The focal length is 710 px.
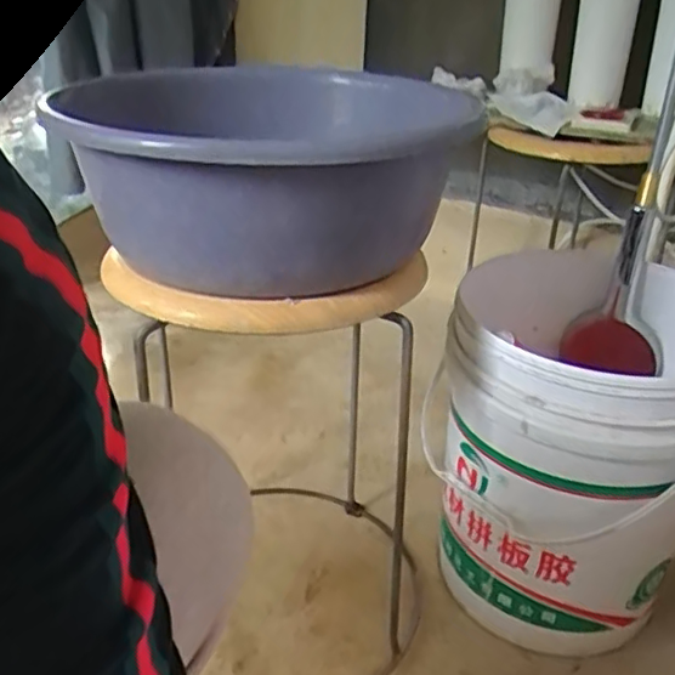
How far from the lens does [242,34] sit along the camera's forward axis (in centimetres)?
176.6

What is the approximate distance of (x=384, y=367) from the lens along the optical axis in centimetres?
119.8

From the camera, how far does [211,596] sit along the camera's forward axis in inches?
15.36

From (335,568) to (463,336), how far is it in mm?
364

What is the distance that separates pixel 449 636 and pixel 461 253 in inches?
30.84

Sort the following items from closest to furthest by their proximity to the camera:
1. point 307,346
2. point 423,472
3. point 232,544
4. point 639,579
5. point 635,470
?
point 232,544 < point 635,470 < point 639,579 < point 423,472 < point 307,346

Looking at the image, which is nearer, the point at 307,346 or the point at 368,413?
the point at 368,413

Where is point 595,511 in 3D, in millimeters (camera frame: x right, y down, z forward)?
(240, 162, 664)

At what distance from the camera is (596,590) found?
73.2cm

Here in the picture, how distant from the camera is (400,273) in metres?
0.565

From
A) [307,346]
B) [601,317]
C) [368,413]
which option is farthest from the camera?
[307,346]

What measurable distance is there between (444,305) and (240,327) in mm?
921

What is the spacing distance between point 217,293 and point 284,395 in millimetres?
719

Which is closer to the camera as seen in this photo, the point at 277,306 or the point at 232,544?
the point at 232,544

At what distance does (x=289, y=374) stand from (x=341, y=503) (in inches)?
14.14

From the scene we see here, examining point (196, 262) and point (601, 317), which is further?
point (601, 317)

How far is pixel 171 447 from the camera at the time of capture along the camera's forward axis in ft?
1.271

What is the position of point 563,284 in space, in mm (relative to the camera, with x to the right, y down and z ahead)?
(262, -61, 826)

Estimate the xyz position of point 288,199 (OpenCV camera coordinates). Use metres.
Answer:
(-0.033, -0.092, 0.474)

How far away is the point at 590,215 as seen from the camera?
131.6cm

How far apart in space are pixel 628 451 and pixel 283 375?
2.468 ft

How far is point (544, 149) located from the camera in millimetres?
1043

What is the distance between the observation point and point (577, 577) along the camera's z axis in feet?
2.345
